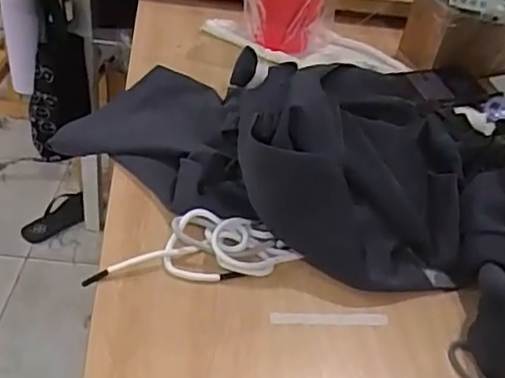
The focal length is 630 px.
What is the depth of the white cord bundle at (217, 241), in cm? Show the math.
Edges: (81, 283), (300, 257)
True size ≈ 19.4 cm
Size in pixels = √((300 - 81)² + (283 - 257)²) = 221 px
Depth = focal length × true size / size in pixels = 630 × 19.4 / 221 = 55.3 cm
